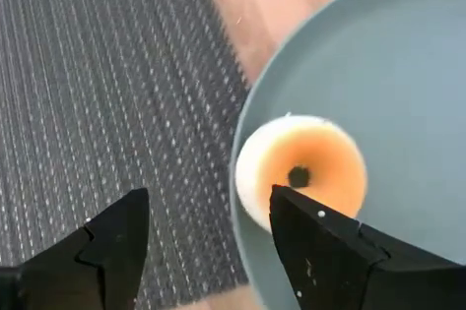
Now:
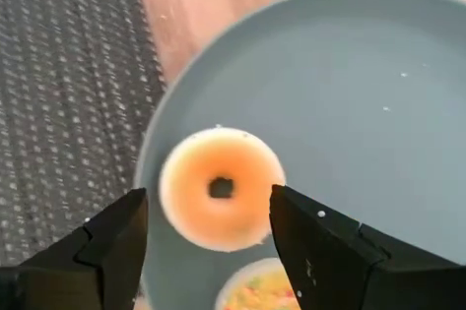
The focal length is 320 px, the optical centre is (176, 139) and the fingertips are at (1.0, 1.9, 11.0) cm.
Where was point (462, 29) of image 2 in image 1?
out of view
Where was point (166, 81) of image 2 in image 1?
[248, 79]
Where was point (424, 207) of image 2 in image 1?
out of view
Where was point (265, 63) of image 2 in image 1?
[349, 51]
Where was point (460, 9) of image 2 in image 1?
out of view
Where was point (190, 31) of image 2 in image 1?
[267, 29]
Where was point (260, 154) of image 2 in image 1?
[340, 141]
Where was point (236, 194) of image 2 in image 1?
[319, 183]
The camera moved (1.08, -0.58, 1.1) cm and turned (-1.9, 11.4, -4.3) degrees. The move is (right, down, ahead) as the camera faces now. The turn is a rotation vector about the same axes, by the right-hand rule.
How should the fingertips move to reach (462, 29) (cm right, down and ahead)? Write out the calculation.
Same point in image 1: out of view, so can't triangulate
Depth by eye ≈ 14.5 cm
Right of the camera ≈ 13.1 cm
Down from the camera ≈ -5.1 cm
Offset = (right, down, depth) − fingertips = (13.1, -5.1, 14.5) − (1.0, 1.9, 11.0) = (12.1, -7.0, 3.5) cm
Between the fingers? no
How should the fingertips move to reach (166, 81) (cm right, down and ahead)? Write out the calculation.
Same point in image 1: (248, 79)
Lens distortion: small
Without the rotation = (248, 79) rotated by (1.9, -11.4, 4.3) degrees = (188, 73)
Shift in x = 188 − 166 = 22 px
Pixels from centre = 188 − 176 = 12 px
Depth = (focal length × move right − pixels from centre × move ahead) ÷ shift = (320 × 1.08 − 12 × 1.1) ÷ 22 = (345.6 − 13.2) ÷ 22 = 332.4 ÷ 22 = 15.1 cm
Right of the camera = (x − centre x) × depth ÷ focal length = (166 − 176) × 15.1 ÷ 320 = -0.5 cm
Down from the camera = (y − centre y) × depth ÷ focal length = (81 − 139) × 15.1 ÷ 320 = -2.7 cm
Offset = (right, down, depth) − fingertips = (-0.5, -2.7, 15.1) − (1.0, 1.9, 11.0) = (-1.5, -4.6, 4.1) cm
Between the fingers? no
